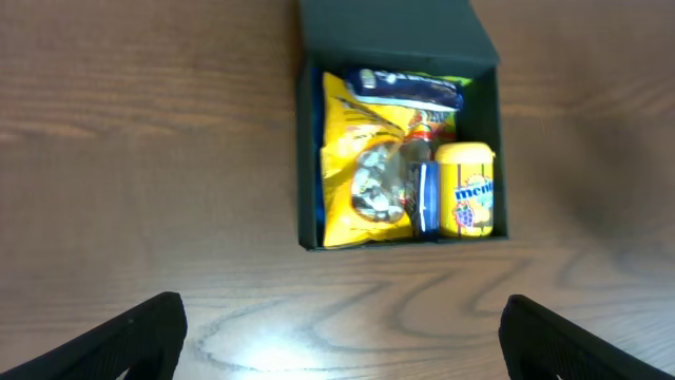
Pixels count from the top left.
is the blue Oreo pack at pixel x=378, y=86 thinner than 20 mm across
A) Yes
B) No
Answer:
B
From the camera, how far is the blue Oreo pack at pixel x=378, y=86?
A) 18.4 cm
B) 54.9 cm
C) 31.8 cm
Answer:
C
